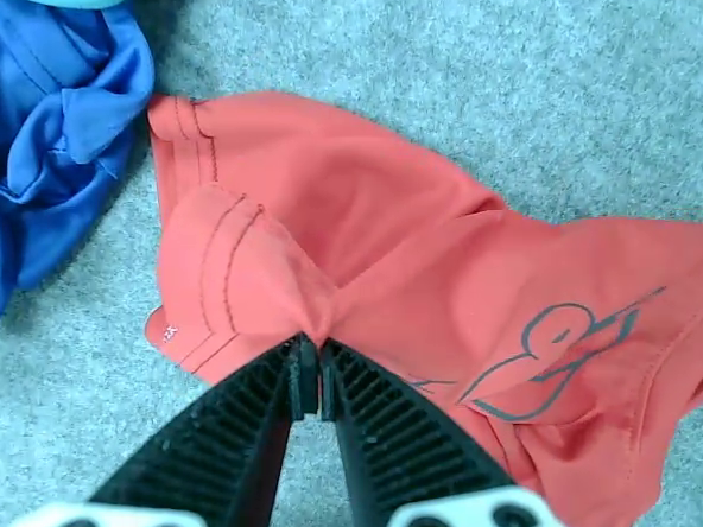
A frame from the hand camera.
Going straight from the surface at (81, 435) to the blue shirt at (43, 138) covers 14.9 centimetres.
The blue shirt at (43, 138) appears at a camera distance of 20.0 centimetres.
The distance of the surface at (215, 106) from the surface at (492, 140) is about 11.7 centimetres.
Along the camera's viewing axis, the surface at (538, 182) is 24.1 centimetres out.
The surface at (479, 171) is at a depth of 24.0 centimetres.
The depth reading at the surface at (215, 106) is 21.4 centimetres.
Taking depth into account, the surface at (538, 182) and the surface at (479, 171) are 2.7 centimetres apart.
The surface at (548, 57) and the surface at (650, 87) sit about 4.6 centimetres from each other.
